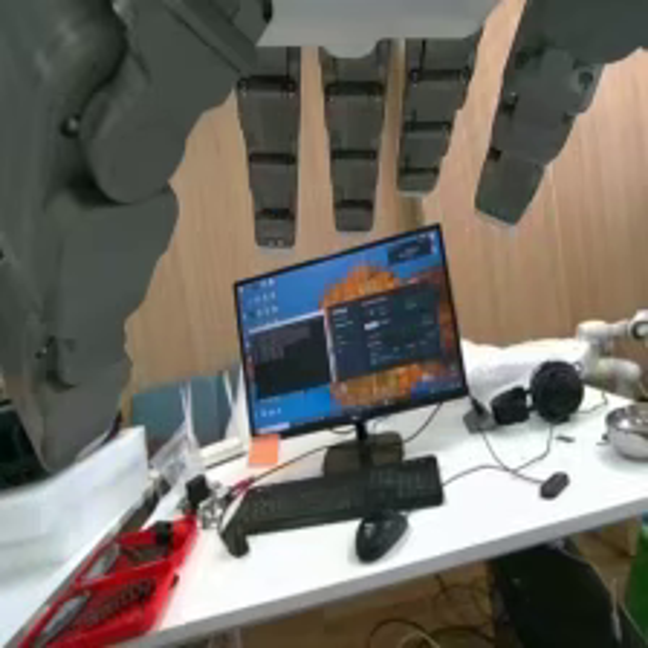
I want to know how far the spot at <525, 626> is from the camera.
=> ~82.1 cm.
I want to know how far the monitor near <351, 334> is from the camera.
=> ~100.0 cm.
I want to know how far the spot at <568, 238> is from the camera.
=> ~259.3 cm.
